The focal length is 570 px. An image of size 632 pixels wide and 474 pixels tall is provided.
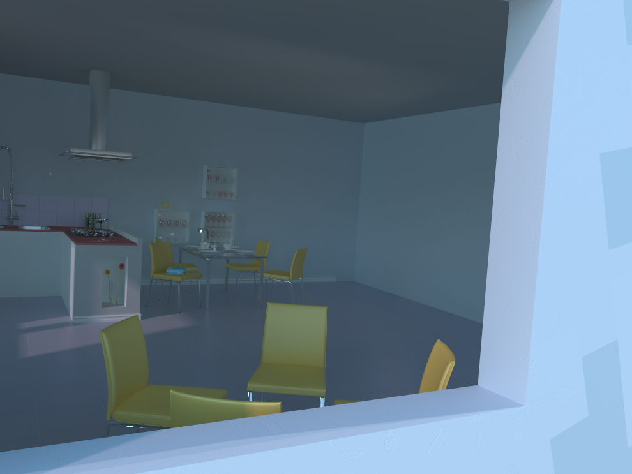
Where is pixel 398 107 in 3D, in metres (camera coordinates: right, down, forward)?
(1.04, -1.65, 7.19)

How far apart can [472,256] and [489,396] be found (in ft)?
16.2

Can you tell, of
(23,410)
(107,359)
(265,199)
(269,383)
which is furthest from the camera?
(265,199)

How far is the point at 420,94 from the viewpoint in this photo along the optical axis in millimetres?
6246

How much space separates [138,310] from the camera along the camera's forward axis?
18.2 feet

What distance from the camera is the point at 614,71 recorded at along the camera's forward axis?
1.80 m

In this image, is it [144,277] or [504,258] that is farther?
[144,277]

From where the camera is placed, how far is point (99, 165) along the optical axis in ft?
23.2

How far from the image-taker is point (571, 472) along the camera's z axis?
6.16ft

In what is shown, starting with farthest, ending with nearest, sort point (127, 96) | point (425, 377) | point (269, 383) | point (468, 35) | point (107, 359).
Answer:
point (127, 96), point (468, 35), point (269, 383), point (425, 377), point (107, 359)

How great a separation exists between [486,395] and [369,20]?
275 centimetres

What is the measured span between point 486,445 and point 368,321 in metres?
4.47

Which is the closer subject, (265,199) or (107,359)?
(107,359)

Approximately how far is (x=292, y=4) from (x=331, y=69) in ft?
5.83

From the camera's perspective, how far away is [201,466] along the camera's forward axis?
4.11 feet

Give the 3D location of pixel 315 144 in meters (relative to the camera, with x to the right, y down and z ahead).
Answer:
(-0.01, -1.39, 8.50)

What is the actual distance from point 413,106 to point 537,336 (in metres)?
5.69

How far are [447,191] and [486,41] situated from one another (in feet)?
10.1

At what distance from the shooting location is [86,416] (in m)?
3.18

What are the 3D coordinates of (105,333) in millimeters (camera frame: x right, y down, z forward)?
(-879, 405, 2362)

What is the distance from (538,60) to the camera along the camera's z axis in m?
1.72

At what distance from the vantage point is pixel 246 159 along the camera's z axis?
26.3 ft
